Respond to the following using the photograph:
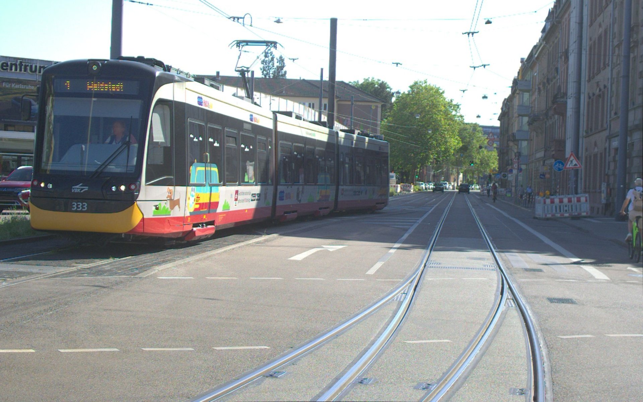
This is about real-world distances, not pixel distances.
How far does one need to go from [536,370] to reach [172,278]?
798 cm

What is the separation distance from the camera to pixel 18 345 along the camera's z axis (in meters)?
10.4

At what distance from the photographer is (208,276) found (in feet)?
57.2

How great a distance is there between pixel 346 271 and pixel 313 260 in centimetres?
209

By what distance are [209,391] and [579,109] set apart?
224ft

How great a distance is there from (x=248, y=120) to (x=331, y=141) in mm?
13370

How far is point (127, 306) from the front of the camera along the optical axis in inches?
533

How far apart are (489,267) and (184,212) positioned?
608cm

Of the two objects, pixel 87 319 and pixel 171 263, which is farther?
pixel 171 263

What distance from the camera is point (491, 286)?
724 inches

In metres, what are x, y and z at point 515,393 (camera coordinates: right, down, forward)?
(1.53, 1.52, 8.96)

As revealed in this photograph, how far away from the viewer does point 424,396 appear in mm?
8783

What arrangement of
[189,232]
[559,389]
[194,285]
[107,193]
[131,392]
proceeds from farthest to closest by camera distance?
[189,232]
[107,193]
[194,285]
[559,389]
[131,392]

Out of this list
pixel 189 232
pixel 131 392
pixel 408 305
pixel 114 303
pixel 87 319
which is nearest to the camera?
pixel 131 392

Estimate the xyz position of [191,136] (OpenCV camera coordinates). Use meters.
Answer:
(-2.38, -1.13, 21.42)

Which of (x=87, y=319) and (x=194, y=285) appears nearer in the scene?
(x=87, y=319)

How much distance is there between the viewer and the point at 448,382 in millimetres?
9458

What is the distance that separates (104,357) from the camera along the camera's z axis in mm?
9950

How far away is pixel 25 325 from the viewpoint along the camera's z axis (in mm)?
11647

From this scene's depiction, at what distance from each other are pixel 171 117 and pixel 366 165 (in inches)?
1035

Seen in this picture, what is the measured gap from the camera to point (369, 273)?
1987 cm

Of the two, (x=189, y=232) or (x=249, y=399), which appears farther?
(x=189, y=232)

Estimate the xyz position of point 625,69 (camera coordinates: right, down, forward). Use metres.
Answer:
(15.30, -6.31, 57.34)
